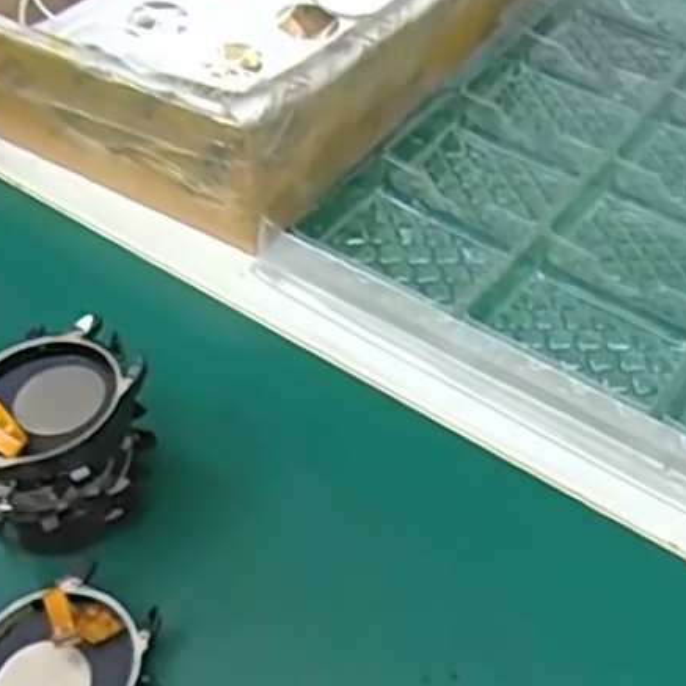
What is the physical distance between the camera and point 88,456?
275 mm

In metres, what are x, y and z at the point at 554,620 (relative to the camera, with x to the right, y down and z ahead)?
(0.059, 0.077, 0.287)

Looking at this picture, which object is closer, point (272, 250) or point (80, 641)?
point (80, 641)

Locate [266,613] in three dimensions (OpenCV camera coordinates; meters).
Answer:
(-0.021, 0.075, 0.290)

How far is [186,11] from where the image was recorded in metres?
0.466

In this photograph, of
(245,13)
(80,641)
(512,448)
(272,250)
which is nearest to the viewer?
(80,641)

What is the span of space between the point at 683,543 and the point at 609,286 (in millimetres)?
110

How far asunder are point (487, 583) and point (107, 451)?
0.113m

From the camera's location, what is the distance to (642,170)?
1.375 feet

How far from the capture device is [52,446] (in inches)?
10.66

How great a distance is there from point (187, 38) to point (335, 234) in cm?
13.5

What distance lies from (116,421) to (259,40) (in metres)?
0.235

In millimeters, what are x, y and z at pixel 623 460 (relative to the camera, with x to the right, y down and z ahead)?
(87, 36, 317)

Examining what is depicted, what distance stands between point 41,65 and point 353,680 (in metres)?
0.250

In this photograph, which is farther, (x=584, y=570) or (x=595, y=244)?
(x=595, y=244)

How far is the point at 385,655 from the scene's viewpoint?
0.916 ft

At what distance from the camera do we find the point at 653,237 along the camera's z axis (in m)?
0.394

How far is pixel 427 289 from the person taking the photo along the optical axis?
0.365 metres

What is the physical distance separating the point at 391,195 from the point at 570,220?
71 mm

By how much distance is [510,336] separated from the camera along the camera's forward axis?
0.350 metres

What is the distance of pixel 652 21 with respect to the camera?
50.1 cm

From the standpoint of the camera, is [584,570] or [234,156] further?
[234,156]

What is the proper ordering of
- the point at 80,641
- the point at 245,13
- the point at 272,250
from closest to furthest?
the point at 80,641, the point at 272,250, the point at 245,13
